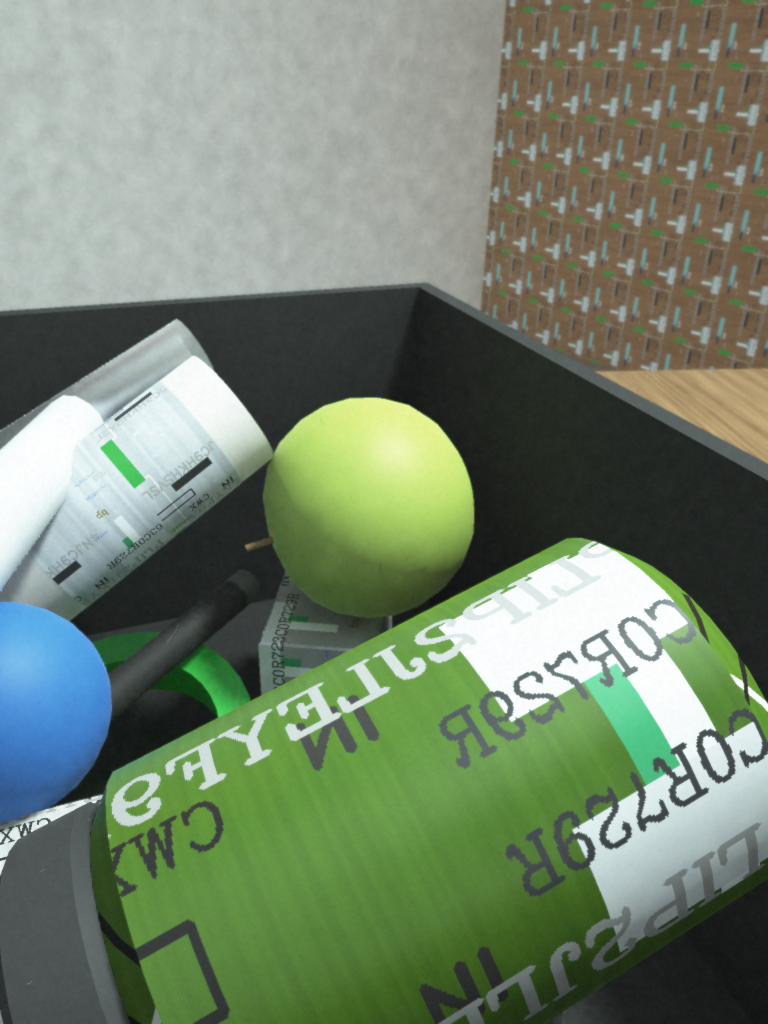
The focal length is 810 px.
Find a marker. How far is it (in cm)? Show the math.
Pixel: (180, 640)
Edges: (165, 629), (187, 655)
Apparent span = sqrt((187 - 165)**2 + (655 - 629)**2) = 34 px
Real span ~ 1.3 cm
Distance = focal length * real span / apparent span = 810 * 1.3 / 34 = 31.0 cm
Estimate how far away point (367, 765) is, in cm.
11.9
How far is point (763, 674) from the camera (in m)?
0.227
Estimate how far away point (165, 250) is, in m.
2.563
